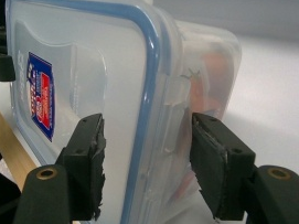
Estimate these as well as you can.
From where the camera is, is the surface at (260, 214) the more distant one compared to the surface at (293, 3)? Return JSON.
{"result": false}
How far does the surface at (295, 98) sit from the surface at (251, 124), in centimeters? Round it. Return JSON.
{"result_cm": 3}
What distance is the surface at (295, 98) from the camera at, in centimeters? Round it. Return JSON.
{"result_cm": 16}
